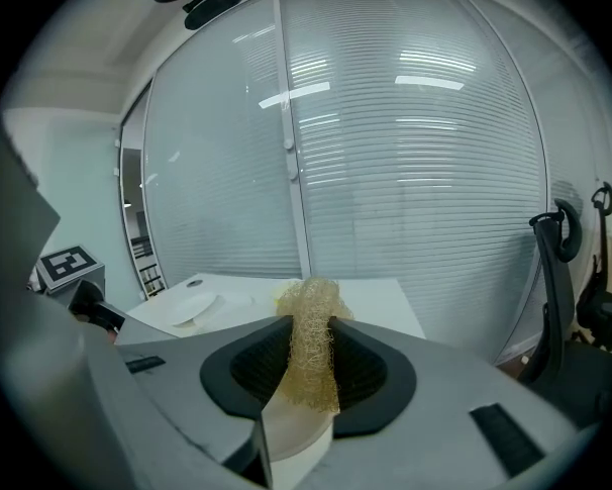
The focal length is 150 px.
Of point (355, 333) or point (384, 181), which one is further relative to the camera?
point (384, 181)

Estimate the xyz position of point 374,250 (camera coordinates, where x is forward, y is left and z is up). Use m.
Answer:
(0.449, -0.213, -0.017)

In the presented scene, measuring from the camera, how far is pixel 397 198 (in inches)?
15.19

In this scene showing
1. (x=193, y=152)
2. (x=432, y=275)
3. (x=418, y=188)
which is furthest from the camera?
(x=193, y=152)

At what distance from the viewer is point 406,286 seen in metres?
0.45

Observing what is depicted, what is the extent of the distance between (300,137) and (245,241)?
16.41 inches

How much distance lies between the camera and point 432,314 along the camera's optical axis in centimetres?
44.5

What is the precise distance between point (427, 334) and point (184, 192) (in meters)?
1.26

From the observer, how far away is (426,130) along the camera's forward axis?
298 mm

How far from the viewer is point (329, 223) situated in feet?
1.52

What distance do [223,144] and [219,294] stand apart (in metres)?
0.54

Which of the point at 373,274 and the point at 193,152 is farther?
the point at 193,152

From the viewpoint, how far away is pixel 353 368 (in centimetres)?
6.7

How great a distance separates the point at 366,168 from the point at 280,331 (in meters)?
0.45

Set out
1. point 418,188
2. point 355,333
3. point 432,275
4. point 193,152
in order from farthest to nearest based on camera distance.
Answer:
point 193,152 → point 432,275 → point 418,188 → point 355,333

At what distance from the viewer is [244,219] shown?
21.49 inches

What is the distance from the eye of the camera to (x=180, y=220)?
654mm

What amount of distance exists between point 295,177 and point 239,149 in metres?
0.26

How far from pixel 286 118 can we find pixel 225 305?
1.876 feet

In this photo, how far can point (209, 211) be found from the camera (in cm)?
58.3

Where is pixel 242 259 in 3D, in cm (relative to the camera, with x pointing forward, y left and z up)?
(59.9, 25.8, -5.9)

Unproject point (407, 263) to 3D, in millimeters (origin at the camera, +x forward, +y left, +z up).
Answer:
(429, -325, -61)

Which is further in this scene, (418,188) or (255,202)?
(255,202)
